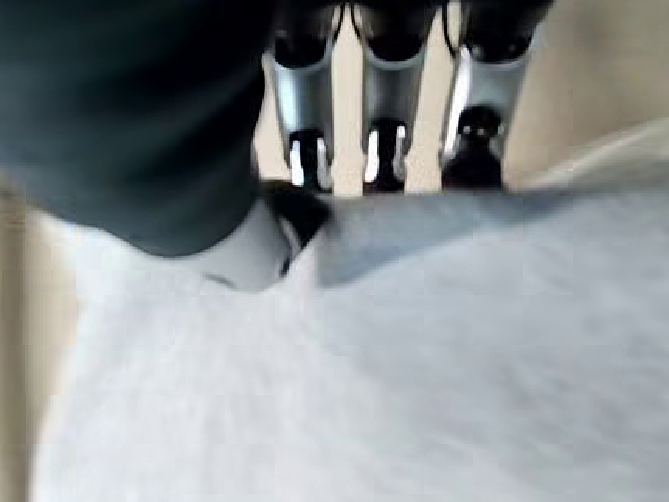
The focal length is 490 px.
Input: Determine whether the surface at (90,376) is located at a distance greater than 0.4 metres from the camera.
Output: no
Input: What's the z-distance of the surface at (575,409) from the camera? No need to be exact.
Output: 9 centimetres
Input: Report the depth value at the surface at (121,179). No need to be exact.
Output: 7 centimetres
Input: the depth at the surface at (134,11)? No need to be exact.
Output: 5 centimetres
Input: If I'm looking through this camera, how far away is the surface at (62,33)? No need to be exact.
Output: 5 centimetres
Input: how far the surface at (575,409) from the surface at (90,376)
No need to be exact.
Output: 14 centimetres
